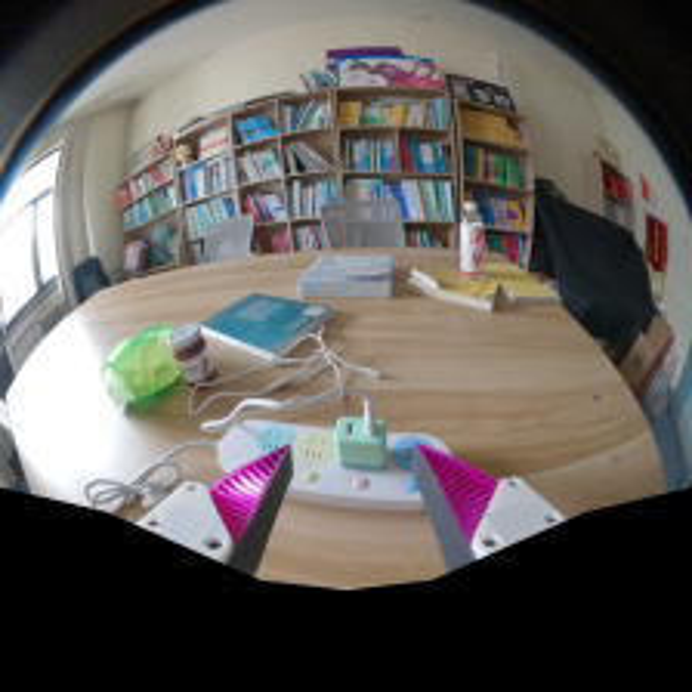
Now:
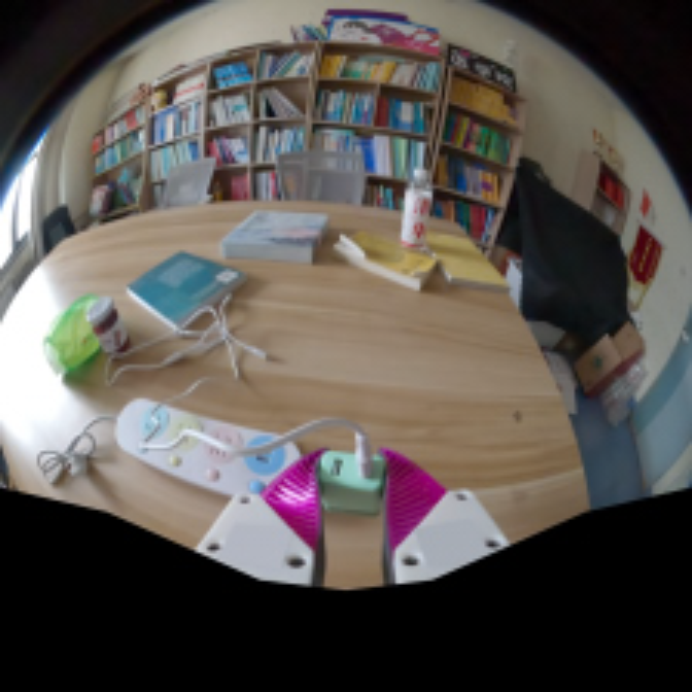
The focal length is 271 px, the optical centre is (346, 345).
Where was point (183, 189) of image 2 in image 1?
[224, 248]
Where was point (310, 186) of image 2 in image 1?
[350, 238]
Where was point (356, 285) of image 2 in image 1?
[437, 312]
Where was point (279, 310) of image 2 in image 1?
[375, 337]
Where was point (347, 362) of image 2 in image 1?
[454, 373]
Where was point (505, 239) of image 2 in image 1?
[537, 264]
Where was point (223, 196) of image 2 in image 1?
[265, 253]
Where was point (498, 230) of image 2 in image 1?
[530, 256]
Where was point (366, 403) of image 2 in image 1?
[481, 404]
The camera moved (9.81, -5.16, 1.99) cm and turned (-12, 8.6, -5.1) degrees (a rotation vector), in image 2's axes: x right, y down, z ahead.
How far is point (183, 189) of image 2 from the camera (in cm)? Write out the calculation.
In image 1: (224, 248)
Lens distortion: too large to triangulate
Depth: about 150.7 cm
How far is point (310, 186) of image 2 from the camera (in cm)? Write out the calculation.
In image 1: (350, 238)
Lens distortion: too large to triangulate
Depth: about 125.7 cm
